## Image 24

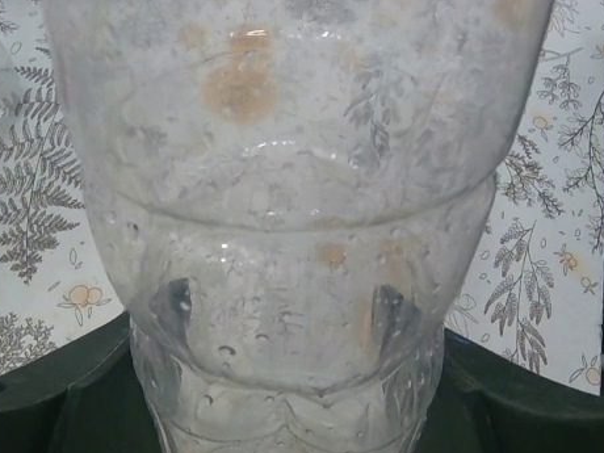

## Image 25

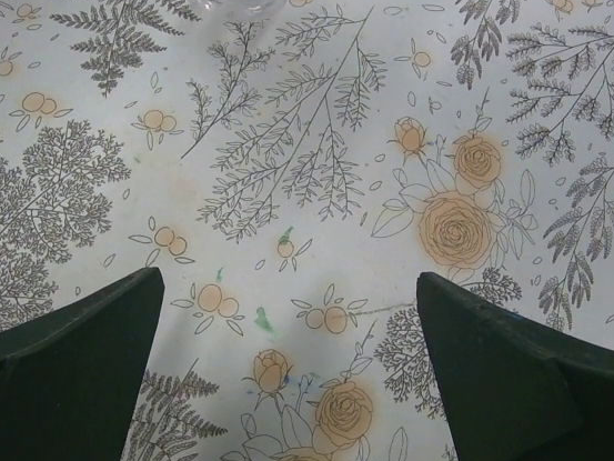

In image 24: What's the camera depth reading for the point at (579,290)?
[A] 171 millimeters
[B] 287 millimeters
B
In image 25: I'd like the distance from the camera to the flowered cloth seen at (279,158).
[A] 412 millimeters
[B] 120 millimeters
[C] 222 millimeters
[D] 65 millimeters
C
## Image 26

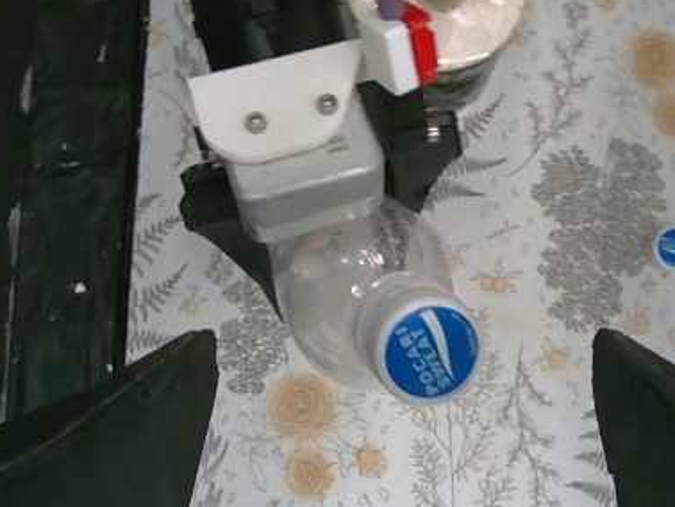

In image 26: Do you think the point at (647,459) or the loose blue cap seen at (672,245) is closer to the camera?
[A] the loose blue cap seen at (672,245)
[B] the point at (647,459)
B
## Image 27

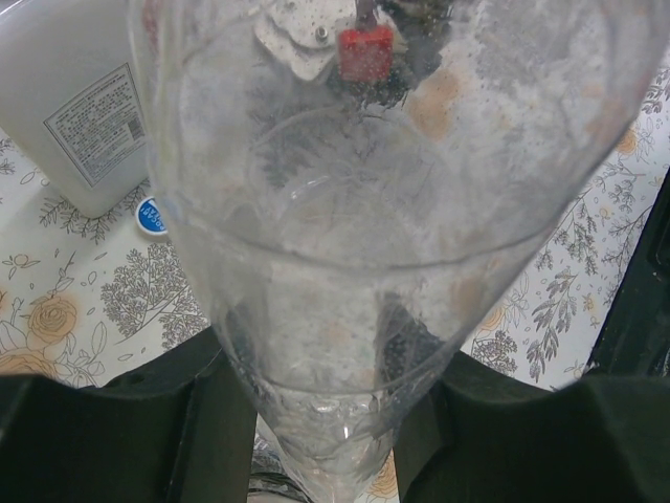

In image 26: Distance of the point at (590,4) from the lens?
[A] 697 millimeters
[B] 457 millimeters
B
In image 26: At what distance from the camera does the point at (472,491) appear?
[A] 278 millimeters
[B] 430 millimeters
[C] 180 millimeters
B
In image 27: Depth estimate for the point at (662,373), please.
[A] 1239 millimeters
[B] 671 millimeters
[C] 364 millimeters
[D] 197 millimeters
C
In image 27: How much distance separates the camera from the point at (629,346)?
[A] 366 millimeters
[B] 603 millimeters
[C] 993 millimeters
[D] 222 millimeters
A
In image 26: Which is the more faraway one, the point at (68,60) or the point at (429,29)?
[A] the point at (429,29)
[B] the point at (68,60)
B
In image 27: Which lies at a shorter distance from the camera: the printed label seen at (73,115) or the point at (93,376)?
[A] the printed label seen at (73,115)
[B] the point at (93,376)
A
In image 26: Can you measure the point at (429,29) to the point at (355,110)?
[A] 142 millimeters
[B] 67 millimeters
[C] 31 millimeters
C
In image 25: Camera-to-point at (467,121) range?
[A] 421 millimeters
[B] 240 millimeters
B
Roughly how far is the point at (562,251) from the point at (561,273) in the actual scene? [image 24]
14 millimeters
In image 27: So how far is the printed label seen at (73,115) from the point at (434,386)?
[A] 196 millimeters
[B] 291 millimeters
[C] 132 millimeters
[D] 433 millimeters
A
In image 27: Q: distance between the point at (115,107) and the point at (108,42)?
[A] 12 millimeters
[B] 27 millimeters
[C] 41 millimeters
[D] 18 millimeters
C
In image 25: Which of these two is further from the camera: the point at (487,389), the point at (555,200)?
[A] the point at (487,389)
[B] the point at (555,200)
B
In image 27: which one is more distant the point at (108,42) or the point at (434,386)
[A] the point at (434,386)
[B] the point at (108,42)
B
